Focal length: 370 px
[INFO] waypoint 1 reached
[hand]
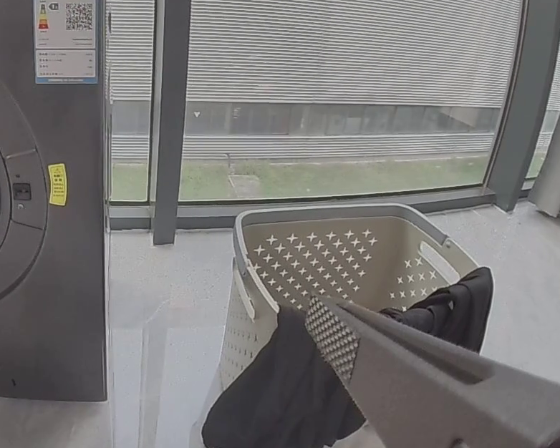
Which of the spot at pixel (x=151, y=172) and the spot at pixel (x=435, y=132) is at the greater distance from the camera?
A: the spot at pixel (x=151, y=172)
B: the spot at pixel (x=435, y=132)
B: the spot at pixel (x=435, y=132)
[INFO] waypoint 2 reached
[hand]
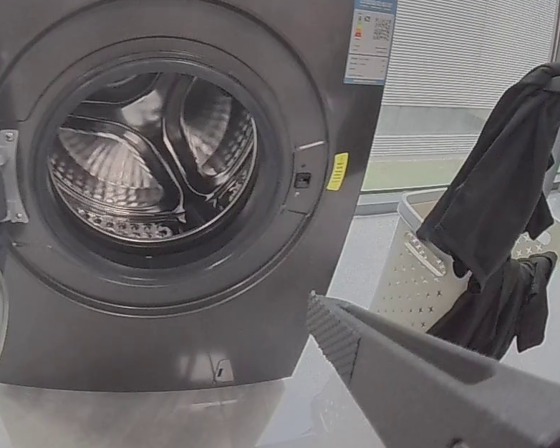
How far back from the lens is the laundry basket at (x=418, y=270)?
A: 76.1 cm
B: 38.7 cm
A: 76.1 cm
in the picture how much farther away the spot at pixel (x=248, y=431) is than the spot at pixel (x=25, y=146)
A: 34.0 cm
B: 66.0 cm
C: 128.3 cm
A: 34.0 cm
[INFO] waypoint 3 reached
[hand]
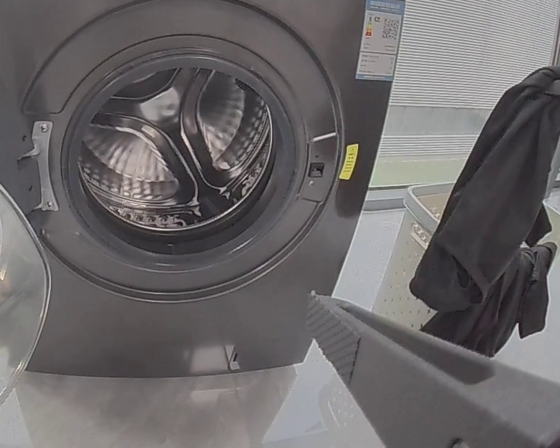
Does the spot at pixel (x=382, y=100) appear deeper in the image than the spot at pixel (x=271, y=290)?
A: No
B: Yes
A: No
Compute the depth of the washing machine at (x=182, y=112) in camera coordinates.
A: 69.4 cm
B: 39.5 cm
A: 69.4 cm
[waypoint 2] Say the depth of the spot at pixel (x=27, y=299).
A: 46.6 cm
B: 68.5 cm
A: 46.6 cm
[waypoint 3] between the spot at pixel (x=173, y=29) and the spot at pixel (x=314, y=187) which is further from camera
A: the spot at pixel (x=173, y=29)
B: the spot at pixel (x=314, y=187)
B: the spot at pixel (x=314, y=187)
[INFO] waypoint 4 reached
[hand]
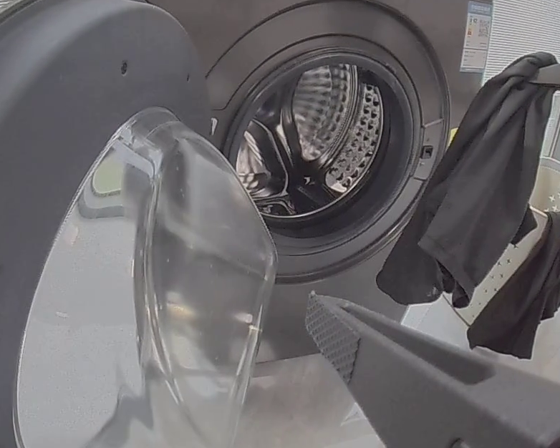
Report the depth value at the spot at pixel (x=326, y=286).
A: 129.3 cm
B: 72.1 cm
B: 72.1 cm
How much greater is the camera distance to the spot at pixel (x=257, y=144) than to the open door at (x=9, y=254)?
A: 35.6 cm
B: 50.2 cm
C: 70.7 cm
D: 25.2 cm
C: 70.7 cm
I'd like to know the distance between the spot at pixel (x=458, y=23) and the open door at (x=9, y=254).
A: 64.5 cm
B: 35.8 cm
A: 64.5 cm
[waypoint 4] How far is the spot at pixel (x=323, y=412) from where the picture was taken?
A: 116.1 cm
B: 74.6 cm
B: 74.6 cm
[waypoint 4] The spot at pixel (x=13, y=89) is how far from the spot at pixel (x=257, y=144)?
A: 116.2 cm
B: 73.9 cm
B: 73.9 cm
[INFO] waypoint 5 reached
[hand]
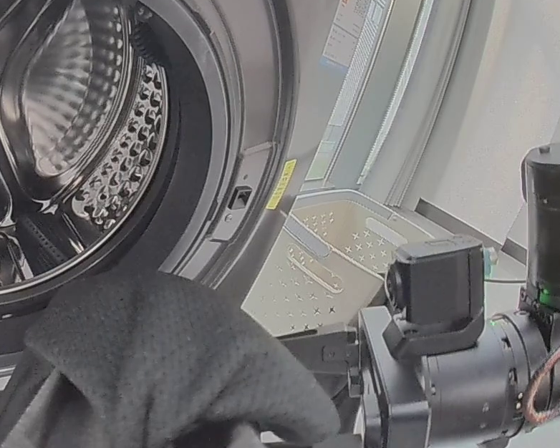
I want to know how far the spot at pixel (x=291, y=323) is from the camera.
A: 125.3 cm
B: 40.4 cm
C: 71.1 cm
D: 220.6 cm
C: 71.1 cm
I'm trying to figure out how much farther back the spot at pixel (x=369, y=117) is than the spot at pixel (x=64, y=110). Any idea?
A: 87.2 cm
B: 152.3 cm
B: 152.3 cm
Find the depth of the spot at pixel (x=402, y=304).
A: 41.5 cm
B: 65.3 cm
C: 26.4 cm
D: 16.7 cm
D: 16.7 cm
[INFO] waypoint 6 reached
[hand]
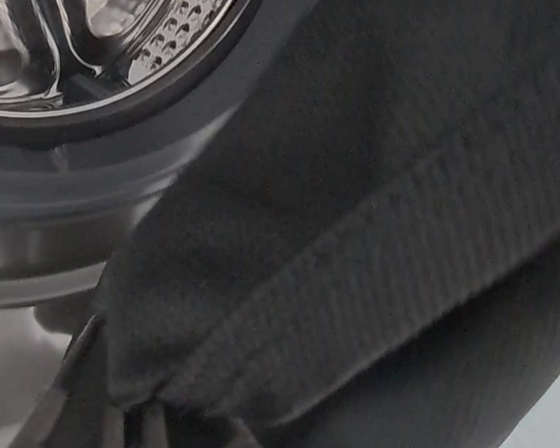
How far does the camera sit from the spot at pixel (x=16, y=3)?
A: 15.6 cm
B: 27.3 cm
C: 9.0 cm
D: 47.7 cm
B: 27.3 cm
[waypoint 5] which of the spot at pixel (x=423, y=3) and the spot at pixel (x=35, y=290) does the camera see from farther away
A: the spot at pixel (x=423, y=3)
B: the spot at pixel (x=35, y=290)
A: the spot at pixel (x=423, y=3)
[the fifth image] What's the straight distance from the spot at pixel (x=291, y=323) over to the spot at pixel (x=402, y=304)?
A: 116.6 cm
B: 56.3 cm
B: 56.3 cm
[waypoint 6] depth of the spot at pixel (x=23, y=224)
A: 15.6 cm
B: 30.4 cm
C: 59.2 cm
A: 15.6 cm
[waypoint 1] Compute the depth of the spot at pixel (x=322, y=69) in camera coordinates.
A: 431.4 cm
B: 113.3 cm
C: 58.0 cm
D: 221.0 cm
B: 113.3 cm
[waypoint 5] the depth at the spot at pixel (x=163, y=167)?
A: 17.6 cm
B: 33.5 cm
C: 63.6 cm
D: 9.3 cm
B: 33.5 cm
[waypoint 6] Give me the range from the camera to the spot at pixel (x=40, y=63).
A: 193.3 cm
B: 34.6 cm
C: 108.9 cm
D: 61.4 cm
B: 34.6 cm
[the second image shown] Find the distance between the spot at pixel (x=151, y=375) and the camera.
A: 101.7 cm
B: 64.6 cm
B: 64.6 cm
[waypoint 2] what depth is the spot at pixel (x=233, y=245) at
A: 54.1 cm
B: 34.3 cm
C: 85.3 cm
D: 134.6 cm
A: 54.1 cm
